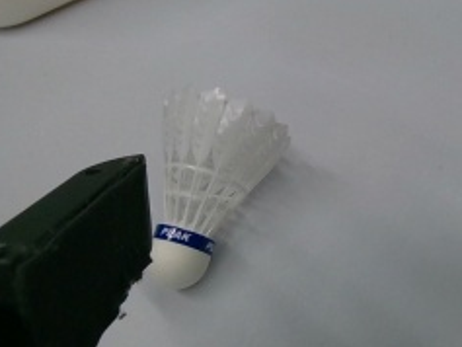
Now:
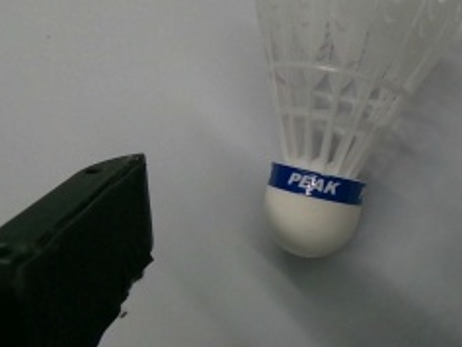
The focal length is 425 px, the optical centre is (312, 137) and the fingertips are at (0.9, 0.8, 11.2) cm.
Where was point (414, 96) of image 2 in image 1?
[252, 193]
